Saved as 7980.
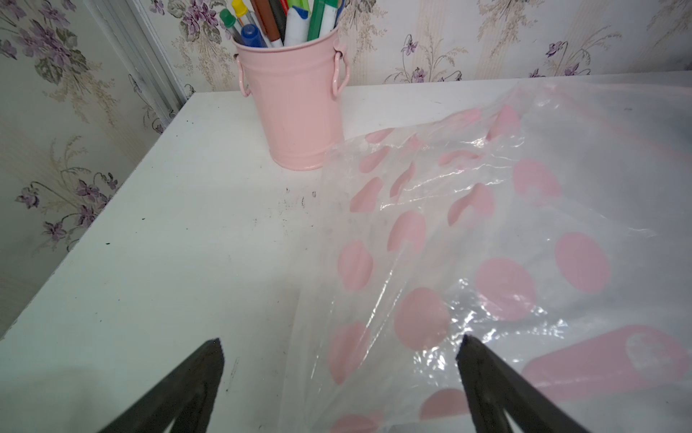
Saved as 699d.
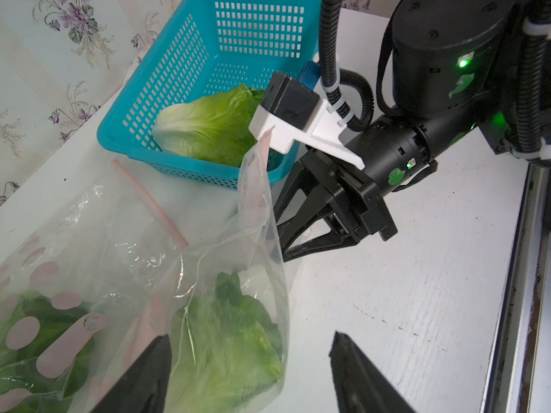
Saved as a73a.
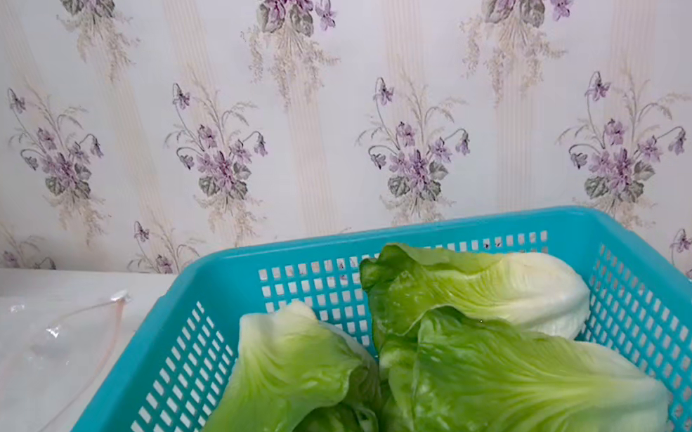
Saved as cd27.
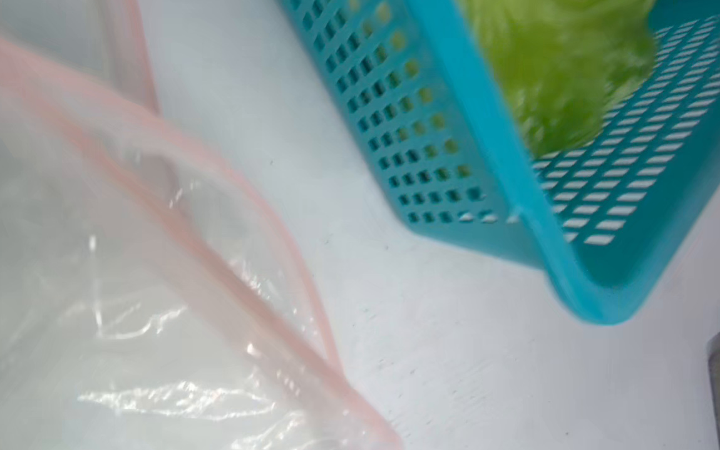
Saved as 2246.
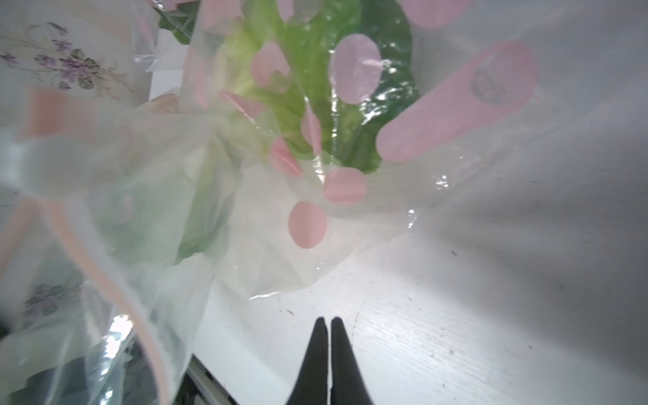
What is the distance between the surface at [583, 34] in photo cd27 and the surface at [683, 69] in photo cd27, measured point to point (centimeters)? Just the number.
15.0
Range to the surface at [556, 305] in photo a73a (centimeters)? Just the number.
33.8
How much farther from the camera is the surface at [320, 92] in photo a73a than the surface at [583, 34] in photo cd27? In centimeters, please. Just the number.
36.5
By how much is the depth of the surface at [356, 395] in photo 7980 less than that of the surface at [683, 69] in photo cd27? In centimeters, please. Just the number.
16.3
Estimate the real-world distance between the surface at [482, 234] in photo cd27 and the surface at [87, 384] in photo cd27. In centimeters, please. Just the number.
18.0
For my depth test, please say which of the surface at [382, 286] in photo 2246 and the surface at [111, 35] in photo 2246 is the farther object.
surface at [111, 35] in photo 2246
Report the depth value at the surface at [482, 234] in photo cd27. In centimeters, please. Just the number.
20.0
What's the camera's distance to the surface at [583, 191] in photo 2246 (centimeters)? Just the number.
11.4
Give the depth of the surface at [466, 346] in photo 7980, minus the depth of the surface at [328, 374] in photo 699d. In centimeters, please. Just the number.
-20.4
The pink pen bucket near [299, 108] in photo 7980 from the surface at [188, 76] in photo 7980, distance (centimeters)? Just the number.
30.6
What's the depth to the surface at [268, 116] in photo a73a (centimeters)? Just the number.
59.5
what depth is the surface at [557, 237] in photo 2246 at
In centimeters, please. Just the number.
11.9
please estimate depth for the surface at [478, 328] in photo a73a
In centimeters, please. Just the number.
25.4
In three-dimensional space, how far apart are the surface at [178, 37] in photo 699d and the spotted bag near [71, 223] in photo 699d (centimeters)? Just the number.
34.0
